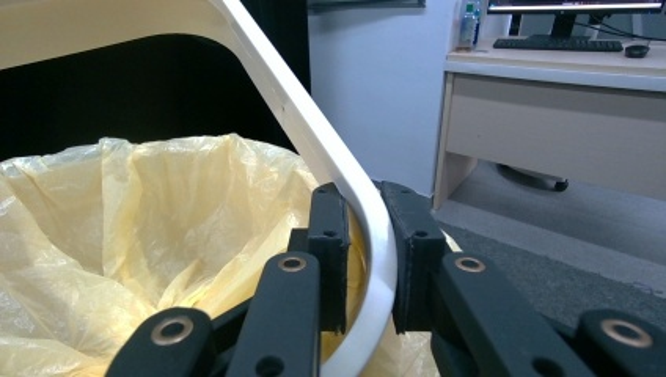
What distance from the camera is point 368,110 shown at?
1651 millimetres

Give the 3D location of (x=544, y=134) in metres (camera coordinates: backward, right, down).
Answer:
(-1.230, 0.775, -0.199)

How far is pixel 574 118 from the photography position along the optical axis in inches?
45.24

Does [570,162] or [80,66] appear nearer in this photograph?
[80,66]

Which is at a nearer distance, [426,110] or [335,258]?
[335,258]

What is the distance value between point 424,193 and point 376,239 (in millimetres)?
1633

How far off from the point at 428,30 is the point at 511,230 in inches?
36.23

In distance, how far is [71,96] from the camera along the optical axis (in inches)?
43.36

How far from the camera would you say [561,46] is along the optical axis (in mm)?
1289

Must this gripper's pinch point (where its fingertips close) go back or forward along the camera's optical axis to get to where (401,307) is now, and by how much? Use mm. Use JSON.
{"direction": "back", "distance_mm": 32}

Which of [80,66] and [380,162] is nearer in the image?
[80,66]

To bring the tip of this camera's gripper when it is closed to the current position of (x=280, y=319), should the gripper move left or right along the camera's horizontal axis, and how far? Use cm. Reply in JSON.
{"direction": "left", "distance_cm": 1.8}

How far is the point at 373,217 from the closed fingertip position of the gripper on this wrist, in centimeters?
2.1

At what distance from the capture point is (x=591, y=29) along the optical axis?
1542mm

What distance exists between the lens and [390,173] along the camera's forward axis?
1736mm

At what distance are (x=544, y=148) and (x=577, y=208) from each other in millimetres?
563

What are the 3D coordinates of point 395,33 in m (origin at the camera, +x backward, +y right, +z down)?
(-1.400, 0.263, -0.641)

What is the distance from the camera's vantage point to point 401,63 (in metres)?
1.439

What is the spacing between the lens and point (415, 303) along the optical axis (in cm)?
7.9

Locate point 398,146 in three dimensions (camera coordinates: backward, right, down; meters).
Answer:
(-1.635, 0.320, -0.202)

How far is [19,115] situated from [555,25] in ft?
6.575

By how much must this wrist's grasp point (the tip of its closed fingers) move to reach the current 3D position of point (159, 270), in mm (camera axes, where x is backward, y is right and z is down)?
(-98, -116, 43)

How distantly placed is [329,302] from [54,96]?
4.456ft

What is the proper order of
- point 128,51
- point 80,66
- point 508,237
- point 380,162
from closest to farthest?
point 80,66
point 128,51
point 508,237
point 380,162

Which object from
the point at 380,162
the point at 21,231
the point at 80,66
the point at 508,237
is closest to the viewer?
the point at 21,231

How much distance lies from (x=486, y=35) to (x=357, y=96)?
2.131 feet

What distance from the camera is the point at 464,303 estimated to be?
0.061 metres
